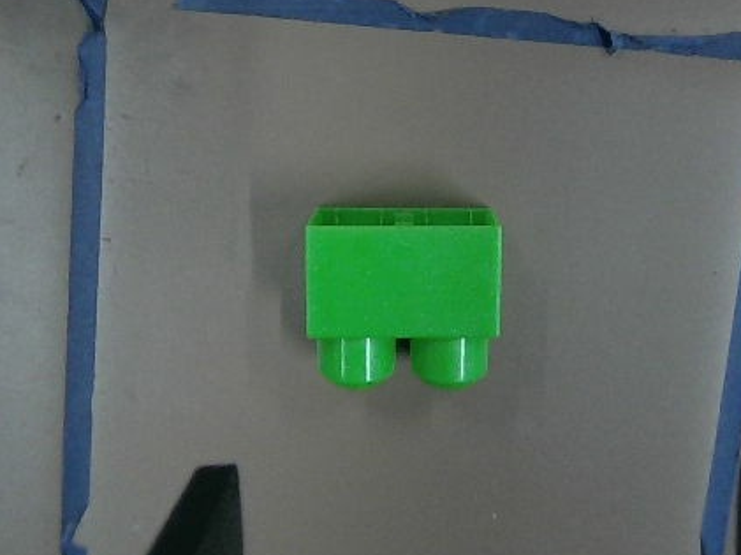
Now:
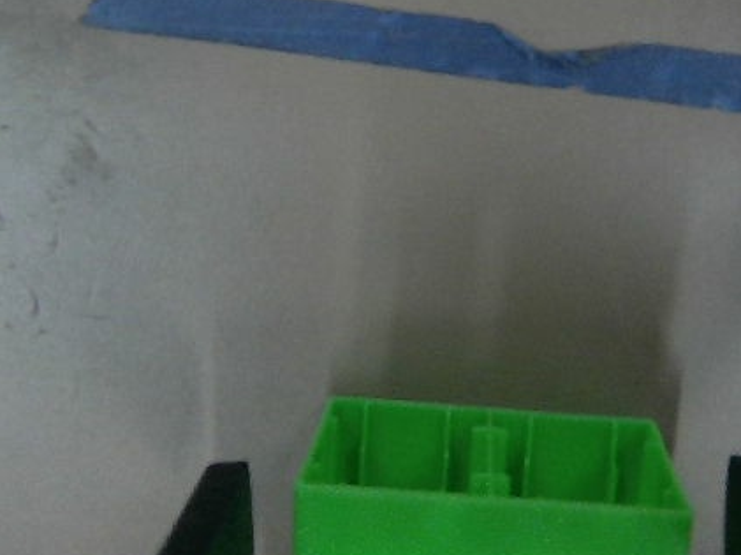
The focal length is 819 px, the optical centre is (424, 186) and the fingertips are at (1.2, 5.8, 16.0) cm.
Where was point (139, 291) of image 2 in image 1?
[207, 157]
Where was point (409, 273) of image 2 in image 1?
[352, 139]
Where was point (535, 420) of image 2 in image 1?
[428, 211]
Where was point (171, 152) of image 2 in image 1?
[224, 77]
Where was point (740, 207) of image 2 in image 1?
[521, 90]
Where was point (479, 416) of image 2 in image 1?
[398, 210]
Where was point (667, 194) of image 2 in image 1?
[484, 86]
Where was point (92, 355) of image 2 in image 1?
[180, 195]
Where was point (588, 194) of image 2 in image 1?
[444, 88]
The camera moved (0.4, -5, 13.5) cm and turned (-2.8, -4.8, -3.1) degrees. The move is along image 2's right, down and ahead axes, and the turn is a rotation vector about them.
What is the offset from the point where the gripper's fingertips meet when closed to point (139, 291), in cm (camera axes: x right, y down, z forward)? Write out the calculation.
In image 1: (207, 157)
Lens distortion: small
Corrected for the turn = (207, 157) rotated by (2.8, 4.8, 3.1) degrees = (281, 108)
Parallax in y = 108 − 291 = -183 px
Pixels from centre = 108 − 186 = -78 px
Depth = (focal length × move down − pixels from centre × move ahead) ÷ parallax = (819 × (-5) − (-78) × 13.5) ÷ (-183) = (-4095 − (-1053)) ÷ (-183) = -3042 ÷ (-183) = 16.6 cm
Right of the camera = (x − centre x) × depth ÷ focal length = (139 − 424) × 16.6 ÷ 819 = -5.8 cm
Down from the camera = (y − centre y) × depth ÷ focal length = (291 − 186) × 16.6 ÷ 819 = 2.1 cm
Offset = (right, down, depth) − fingertips = (-5.8, 2.1, 16.6) − (1.2, 5.8, 16.0) = (-7.0, -3.7, 0.6) cm
Between the fingers? no
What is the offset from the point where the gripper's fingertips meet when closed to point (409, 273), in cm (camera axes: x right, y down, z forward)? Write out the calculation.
In image 1: (352, 139)
Lens distortion: small
Corrected for the turn = (352, 139) rotated by (2.8, 4.8, 3.1) degrees = (424, 97)
Parallax in y = 97 − 273 = -176 px
Pixels from centre = 97 − 186 = -89 px
Depth = (focal length × move down − pixels from centre × move ahead) ÷ parallax = (819 × (-5) − (-89) × 13.5) ÷ (-176) = (-4095 − (-1201.5)) ÷ (-176) = -2893.5 ÷ (-176) = 16.4 cm
Right of the camera = (x − centre x) × depth ÷ focal length = (409 − 424) × 16.4 ÷ 819 = -0.3 cm
Down from the camera = (y − centre y) × depth ÷ focal length = (273 − 186) × 16.4 ÷ 819 = 1.7 cm
Offset = (right, down, depth) − fingertips = (-0.3, 1.7, 16.4) − (1.2, 5.8, 16.0) = (-1.5, -4.1, 0.4) cm
Between the fingers? no
